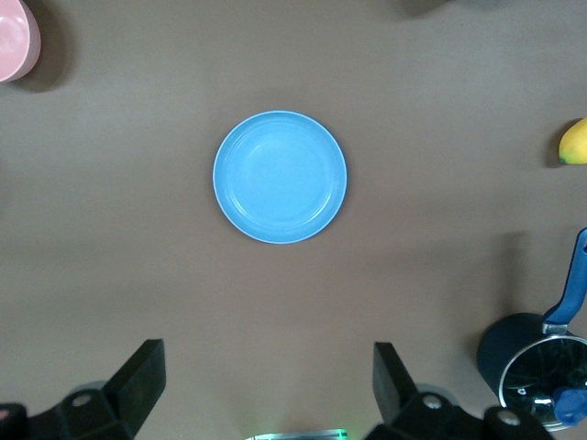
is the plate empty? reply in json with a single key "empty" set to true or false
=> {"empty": true}
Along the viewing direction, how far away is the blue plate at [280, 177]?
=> 547 millimetres
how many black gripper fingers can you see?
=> there are two.
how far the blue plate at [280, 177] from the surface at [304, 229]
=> 90 millimetres
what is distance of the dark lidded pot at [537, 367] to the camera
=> 568 millimetres
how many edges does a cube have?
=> a cube has 12 edges.
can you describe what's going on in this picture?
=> a plain greyish surface is seen from above, with a round blue plate lying on it. a dark pot with a blue handle is at the lower right, a yellow object pokes in at the right edge, and part of something pink shows in the top left corner. the black fingers of a gripper reach in from the bottom.
